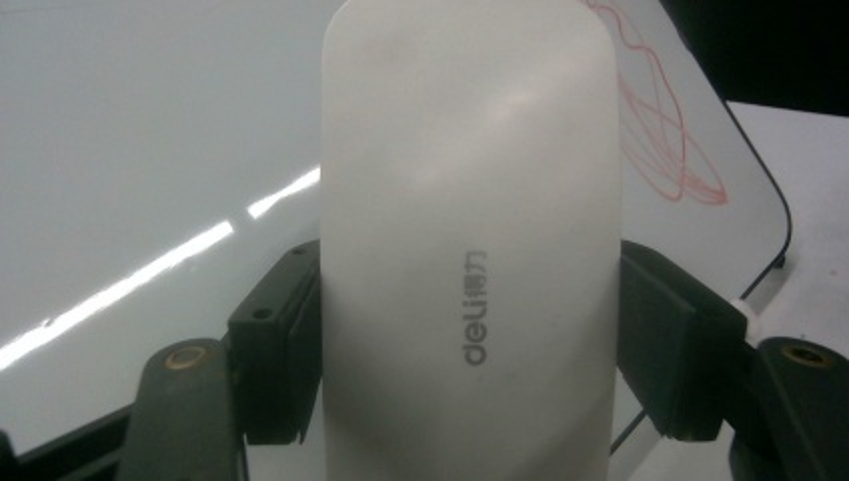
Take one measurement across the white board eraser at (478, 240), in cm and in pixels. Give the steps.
Physical span ≈ 6.0 cm
Edge pixels: (321, 240), (619, 240)
Apparent span = 619 - 321 = 298 px
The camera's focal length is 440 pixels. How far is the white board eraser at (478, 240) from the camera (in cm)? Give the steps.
Depth = focal length × physical span / apparent span = 440 × 6.0 / 298 = 8.9 cm
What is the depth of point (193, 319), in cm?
14.8
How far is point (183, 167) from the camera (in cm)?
16.1
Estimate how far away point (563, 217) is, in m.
0.085
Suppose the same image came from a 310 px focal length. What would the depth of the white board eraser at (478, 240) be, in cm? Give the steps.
Depth = focal length × physical span / apparent span = 310 × 6.0 / 298 = 6.2 cm
